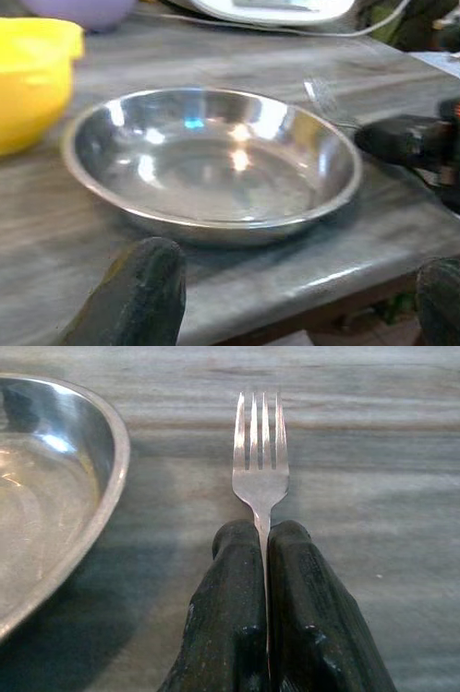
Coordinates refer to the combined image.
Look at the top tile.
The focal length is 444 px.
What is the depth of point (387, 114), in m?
0.402
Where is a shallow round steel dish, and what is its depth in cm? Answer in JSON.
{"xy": [214, 162], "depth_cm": 28.4}
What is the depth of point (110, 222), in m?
0.230
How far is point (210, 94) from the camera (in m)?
0.299
